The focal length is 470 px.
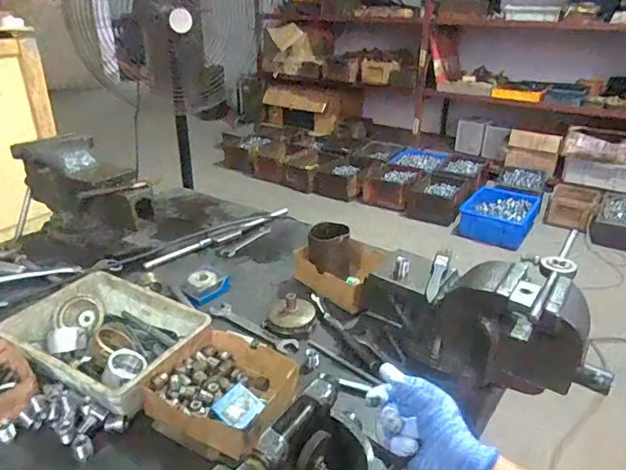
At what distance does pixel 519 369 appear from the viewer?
2.081 ft

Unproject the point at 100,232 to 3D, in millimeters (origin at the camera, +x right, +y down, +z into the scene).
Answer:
(-456, -7, 1015)

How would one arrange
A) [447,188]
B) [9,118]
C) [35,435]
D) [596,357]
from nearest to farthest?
[35,435] < [596,357] < [9,118] < [447,188]

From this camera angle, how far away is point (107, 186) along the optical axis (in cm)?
94.9

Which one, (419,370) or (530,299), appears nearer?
(530,299)

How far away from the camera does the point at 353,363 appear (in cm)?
70.3

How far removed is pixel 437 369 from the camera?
2.210 feet

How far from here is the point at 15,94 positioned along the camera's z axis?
1.922m

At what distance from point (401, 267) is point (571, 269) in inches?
9.09

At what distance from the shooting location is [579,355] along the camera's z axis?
59.6cm

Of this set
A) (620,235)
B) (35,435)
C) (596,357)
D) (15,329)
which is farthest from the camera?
(620,235)

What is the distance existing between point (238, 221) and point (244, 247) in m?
0.094

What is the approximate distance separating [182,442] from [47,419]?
173mm

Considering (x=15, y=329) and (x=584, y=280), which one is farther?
(x=584, y=280)

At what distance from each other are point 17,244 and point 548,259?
101.3 cm

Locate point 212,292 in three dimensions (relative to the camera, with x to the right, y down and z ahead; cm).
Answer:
(-17.6, 10.1, 83.2)

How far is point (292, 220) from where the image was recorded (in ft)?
3.689

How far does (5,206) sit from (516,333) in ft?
6.918

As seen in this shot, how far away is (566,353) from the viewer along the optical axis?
605 millimetres

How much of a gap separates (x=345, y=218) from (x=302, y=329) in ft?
7.255

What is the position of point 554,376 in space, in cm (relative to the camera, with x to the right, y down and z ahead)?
(31.4, 18.4, 61.8)

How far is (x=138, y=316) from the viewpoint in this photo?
2.422 feet
